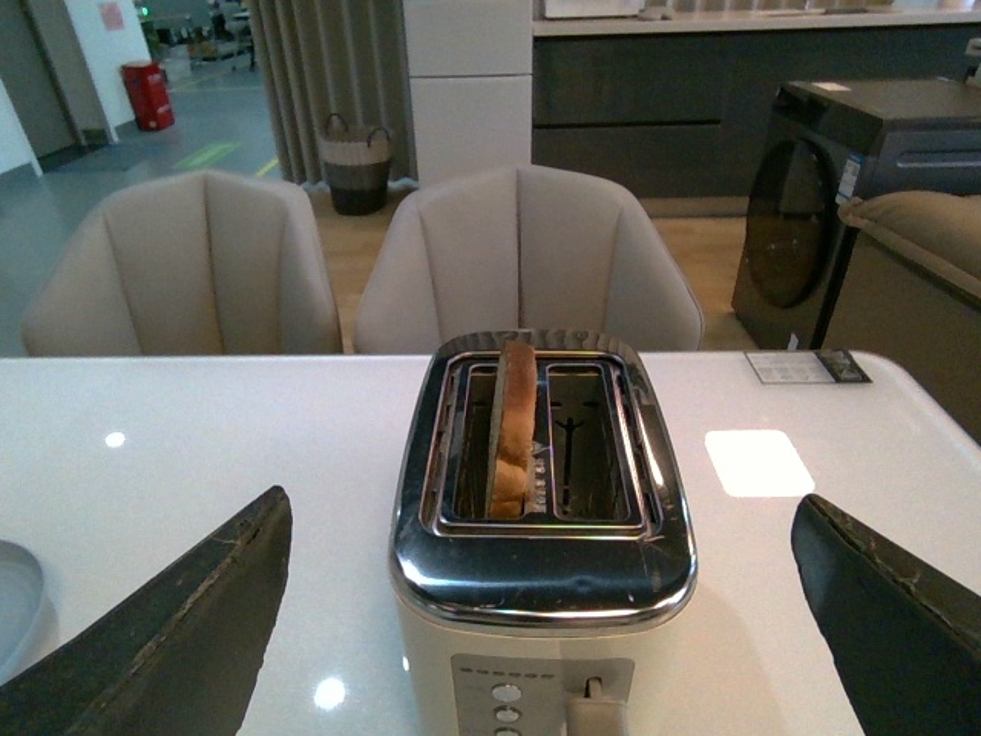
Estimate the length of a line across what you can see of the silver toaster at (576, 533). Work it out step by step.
True size ≈ 14.4 cm
Opposite edges: (391, 533), (692, 533)
Size in the image = 692 - 391 = 301 px
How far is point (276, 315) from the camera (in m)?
0.952
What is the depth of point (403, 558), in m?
0.280
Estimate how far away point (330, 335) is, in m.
0.899
